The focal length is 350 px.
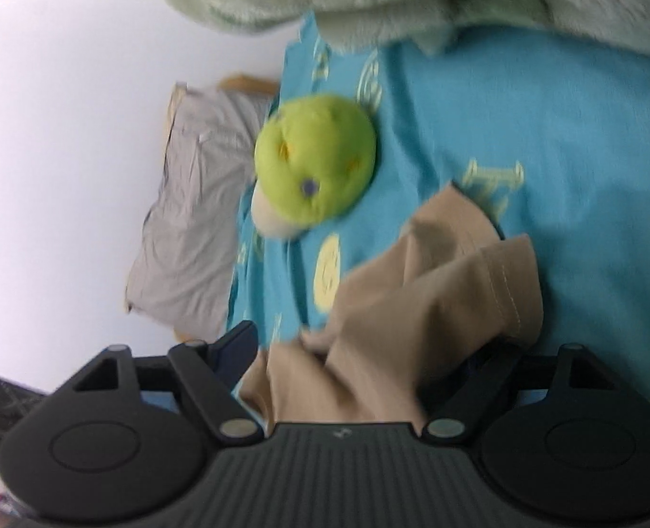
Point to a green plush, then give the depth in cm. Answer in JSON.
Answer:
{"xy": [314, 166], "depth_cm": 27.1}

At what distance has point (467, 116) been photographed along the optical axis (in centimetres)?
17.5

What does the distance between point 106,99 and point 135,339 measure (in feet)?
2.591

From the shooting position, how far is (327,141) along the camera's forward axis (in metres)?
0.265

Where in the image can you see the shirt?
[414,308]

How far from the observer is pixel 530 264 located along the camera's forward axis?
96 mm

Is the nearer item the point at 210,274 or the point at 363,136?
the point at 363,136

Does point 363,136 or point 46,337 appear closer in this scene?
point 363,136

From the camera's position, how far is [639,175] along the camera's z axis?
0.083 m

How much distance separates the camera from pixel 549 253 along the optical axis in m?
0.114

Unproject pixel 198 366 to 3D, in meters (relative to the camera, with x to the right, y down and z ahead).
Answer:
(-0.031, 0.026, 0.082)

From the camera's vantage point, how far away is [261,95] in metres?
0.853

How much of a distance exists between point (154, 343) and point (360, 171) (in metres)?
1.091

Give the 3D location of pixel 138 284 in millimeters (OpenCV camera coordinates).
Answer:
(-520, 64, 894)

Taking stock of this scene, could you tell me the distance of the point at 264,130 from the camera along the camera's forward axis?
0.295 m

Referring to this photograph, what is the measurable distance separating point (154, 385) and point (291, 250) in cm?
32.2

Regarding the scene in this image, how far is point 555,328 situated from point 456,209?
0.069m

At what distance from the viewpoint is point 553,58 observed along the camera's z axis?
11.4 centimetres

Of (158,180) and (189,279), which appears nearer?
(189,279)
